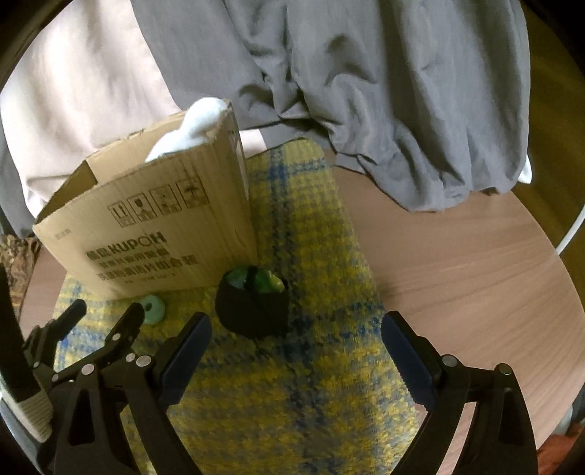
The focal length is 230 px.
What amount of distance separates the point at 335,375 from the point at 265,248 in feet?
0.511

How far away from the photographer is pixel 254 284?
16.4 cm

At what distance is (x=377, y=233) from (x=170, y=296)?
0.254 metres

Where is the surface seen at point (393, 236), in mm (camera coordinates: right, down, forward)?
(120, -17, 259)

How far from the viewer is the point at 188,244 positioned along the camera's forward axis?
0.545 feet

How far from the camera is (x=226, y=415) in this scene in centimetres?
14.6

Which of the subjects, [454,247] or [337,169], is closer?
[454,247]

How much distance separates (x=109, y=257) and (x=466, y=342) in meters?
0.354

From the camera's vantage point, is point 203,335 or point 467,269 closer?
point 203,335

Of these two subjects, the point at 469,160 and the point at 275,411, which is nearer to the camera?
the point at 275,411

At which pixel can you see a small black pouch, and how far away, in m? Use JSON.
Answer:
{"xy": [252, 307], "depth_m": 0.157}

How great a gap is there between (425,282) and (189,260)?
0.237 m

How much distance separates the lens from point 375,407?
0.142 metres

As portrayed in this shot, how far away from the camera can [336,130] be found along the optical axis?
1.145ft

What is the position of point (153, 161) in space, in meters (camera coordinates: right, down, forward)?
(-0.085, -0.053, 0.107)

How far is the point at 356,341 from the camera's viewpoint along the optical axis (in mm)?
181

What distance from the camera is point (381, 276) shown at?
0.743ft

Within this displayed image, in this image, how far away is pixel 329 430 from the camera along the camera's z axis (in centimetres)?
13.5

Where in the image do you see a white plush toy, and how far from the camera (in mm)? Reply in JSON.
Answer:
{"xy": [194, 124], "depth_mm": 148}

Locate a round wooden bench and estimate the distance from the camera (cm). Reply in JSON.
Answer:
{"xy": [457, 274], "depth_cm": 21.6}
